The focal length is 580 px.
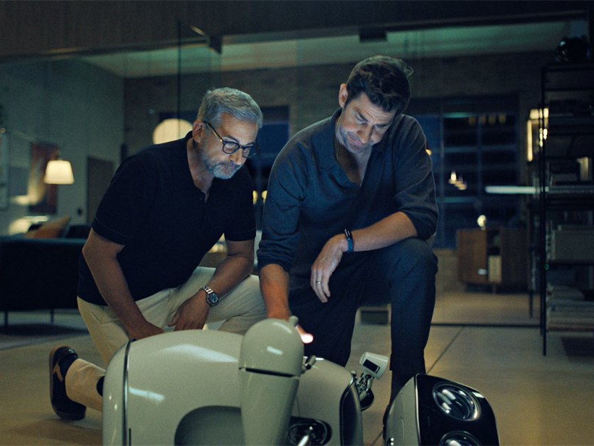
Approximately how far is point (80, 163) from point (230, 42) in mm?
4624

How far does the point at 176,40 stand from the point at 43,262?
6.87 feet

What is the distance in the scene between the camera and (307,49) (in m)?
6.38

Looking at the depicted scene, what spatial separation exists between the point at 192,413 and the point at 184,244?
2.47ft

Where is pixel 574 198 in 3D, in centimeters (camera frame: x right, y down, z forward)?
(137, -12, 288)

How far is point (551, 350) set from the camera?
2942mm

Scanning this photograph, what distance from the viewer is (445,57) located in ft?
27.5

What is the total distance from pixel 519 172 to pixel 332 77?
448cm

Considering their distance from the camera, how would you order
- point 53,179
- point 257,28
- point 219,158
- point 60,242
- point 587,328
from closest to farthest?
1. point 219,158
2. point 587,328
3. point 60,242
4. point 257,28
5. point 53,179

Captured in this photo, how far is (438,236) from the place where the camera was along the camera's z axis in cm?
773

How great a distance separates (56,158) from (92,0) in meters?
3.51

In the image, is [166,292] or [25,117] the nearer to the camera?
[166,292]

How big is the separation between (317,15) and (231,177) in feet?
10.3

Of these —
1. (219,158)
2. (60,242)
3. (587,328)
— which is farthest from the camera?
(60,242)

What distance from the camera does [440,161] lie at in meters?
8.44

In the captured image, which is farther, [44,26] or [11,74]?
[11,74]

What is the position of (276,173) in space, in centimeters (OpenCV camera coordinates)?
(-5, -13, 148)

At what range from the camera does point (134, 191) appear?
144 centimetres

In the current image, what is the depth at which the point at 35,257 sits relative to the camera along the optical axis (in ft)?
11.6

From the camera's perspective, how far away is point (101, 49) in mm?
4842

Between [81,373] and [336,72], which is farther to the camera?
[336,72]

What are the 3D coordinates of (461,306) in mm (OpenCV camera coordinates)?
(1613, 817, 5698)

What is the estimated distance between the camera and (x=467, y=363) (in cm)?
256
